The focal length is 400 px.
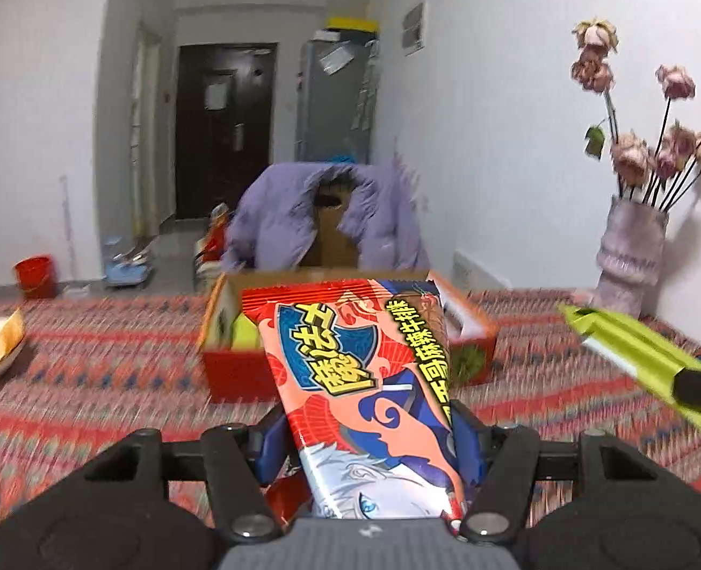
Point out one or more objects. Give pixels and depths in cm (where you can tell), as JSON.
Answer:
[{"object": "box", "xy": [236, 376], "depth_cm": 39.4}, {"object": "green packet", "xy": [639, 360]}, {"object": "patterned tablecloth", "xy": [86, 360], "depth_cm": 45.0}]

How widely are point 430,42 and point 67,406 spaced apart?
2173 millimetres

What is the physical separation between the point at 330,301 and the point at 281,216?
1.12 meters

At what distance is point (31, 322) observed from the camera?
1.718 feet

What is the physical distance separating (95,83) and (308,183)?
2010 millimetres

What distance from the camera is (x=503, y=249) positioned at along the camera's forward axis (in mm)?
1320

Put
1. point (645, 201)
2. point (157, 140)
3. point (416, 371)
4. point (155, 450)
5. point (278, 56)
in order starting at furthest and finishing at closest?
1. point (278, 56)
2. point (157, 140)
3. point (645, 201)
4. point (416, 371)
5. point (155, 450)

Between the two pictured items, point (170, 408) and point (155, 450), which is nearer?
point (155, 450)

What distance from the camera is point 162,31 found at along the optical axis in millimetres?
3206

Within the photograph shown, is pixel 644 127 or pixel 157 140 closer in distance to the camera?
pixel 644 127

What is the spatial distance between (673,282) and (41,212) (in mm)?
3300

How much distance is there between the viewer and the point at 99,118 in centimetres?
219.7

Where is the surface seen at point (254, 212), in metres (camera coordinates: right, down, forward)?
(-0.311, -0.236, 1.271)

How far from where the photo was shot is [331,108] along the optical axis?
285.0 centimetres

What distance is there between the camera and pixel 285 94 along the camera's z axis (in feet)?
14.19

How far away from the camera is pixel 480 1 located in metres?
1.30

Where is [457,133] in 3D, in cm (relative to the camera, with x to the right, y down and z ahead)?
(45.7, -66.5, 162.3)

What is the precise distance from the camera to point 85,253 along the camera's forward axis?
7.868 feet
